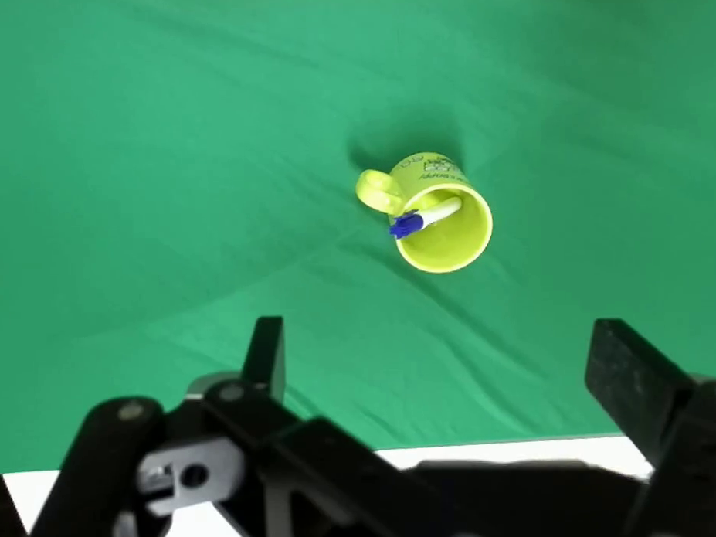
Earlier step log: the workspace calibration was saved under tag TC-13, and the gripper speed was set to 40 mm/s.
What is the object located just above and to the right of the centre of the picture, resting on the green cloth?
A yellow-green mug

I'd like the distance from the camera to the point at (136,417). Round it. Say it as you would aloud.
Ten centimetres.

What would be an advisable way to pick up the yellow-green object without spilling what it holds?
Grip it gently and keep it upright

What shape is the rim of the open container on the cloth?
The rim of the container is circular.

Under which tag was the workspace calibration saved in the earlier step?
The workspace calibration was saved under tag TC-13.

